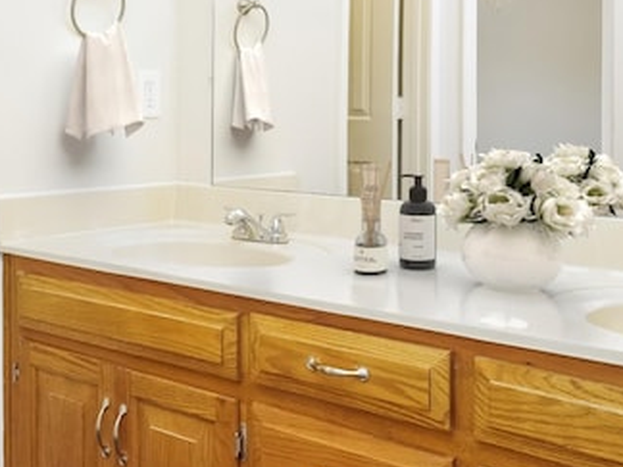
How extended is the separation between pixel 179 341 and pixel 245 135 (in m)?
0.77

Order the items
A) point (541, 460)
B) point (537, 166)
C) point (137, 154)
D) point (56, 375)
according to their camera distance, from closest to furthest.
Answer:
point (541, 460), point (537, 166), point (56, 375), point (137, 154)

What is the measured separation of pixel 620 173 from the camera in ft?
4.62

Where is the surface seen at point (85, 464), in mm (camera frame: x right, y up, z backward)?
(-470, -477, -1698)

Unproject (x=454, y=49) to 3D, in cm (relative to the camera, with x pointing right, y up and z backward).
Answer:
(32, 41, -178)

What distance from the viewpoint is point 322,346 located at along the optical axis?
4.36 ft

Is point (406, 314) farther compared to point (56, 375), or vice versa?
point (56, 375)

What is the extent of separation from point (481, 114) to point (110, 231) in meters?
0.95

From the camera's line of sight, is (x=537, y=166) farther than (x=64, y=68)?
No

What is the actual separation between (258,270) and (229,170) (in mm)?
628

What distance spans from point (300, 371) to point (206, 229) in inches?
32.9

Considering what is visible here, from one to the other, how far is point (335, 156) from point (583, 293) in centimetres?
77

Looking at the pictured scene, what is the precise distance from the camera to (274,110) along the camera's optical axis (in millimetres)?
2081

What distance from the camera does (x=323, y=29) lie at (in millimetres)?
1987

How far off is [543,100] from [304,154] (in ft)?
2.03

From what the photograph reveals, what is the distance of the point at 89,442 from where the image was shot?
169 cm

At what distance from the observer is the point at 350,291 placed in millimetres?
1377

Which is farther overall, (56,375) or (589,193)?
(56,375)

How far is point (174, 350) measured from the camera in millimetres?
1528

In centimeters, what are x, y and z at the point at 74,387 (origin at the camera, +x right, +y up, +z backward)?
(-50, -32, -171)

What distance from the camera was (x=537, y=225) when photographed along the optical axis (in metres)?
1.36

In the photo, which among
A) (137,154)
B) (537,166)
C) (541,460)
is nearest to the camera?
(541,460)

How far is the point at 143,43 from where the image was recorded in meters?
2.10
